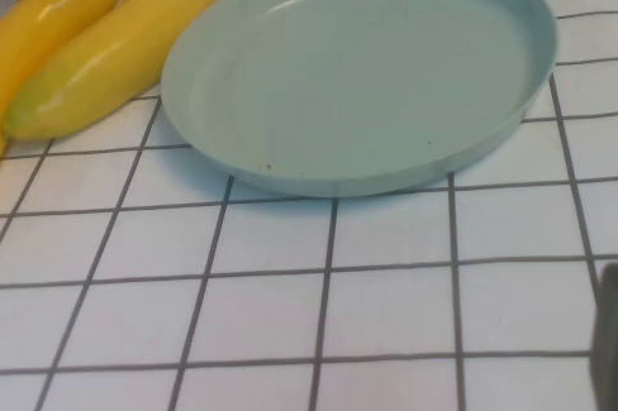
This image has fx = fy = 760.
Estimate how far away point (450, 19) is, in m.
0.396
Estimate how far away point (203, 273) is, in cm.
29.7
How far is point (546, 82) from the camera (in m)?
0.333
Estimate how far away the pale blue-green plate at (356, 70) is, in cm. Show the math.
Real span ≈ 18.2 cm
Edge pixels: (164, 100), (556, 44)
Span in pixels = √((556 - 164)² + (100 - 44)²) = 396 px
Distance = focal length × real span / span in pixels = 760 × 18.2 / 396 = 34.9 cm
